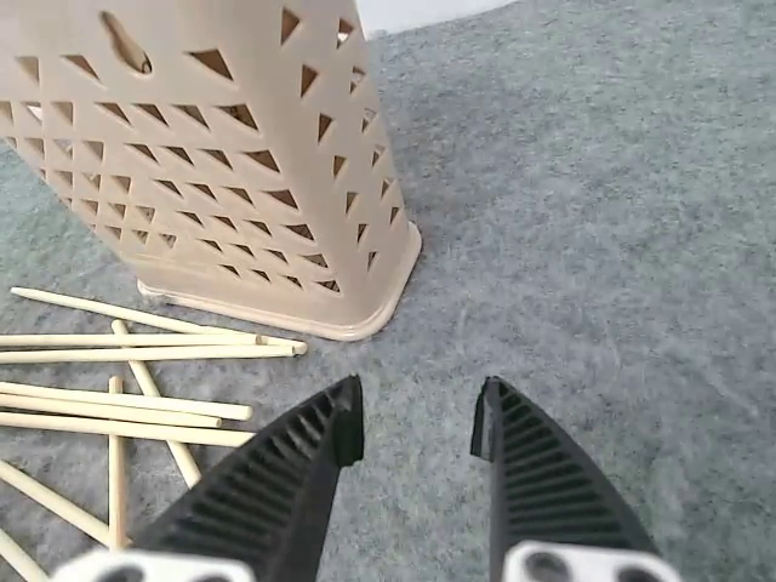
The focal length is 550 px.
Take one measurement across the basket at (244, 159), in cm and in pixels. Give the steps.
True size ≈ 14.1 cm
Edges: (35, 170), (394, 170)
Size in pixels = 394 − 35 = 359 px
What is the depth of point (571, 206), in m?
0.250
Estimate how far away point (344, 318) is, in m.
0.227
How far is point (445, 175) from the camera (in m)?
0.284
